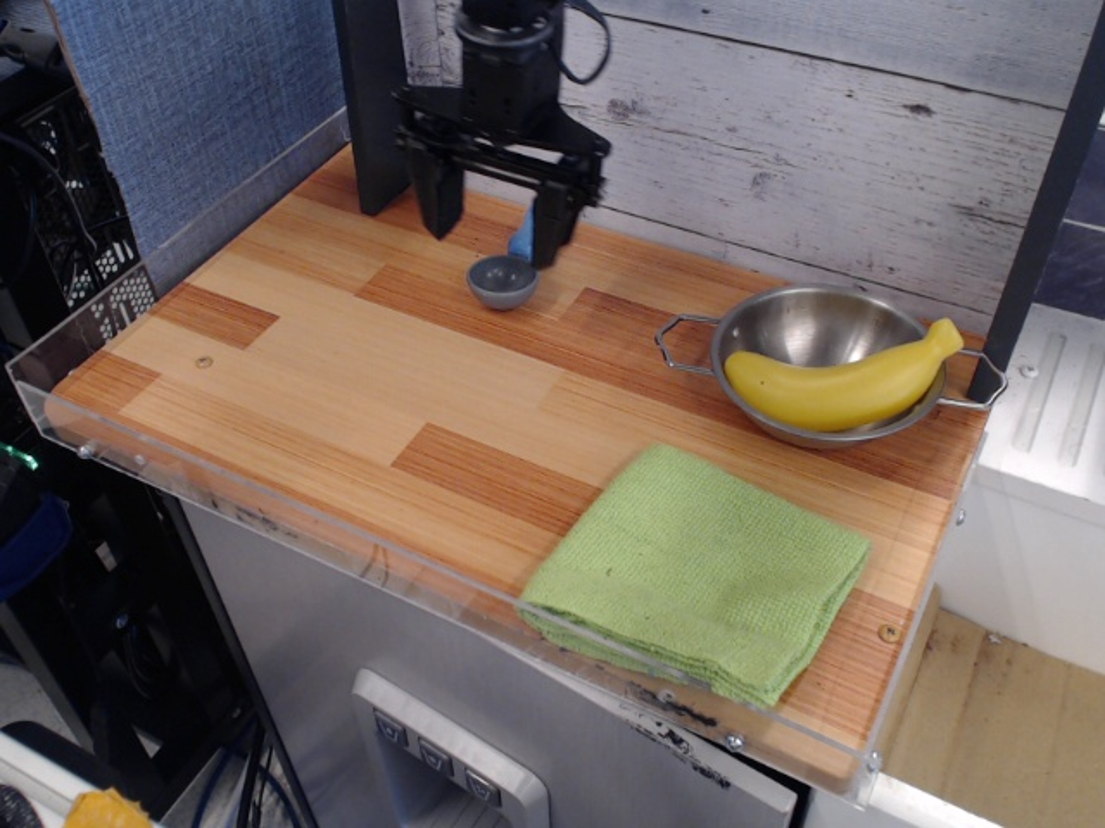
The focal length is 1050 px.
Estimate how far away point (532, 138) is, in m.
0.452
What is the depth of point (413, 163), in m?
0.479
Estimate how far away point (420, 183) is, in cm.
48.5
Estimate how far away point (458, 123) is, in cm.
45.8
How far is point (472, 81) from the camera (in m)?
0.440
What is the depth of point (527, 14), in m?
0.412
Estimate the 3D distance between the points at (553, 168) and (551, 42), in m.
0.053
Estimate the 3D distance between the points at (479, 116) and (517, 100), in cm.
2.1
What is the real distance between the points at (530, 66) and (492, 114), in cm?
2.6
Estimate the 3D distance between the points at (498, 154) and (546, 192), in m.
0.033
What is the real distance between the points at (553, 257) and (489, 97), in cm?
8.0
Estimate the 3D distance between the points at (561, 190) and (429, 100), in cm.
7.4
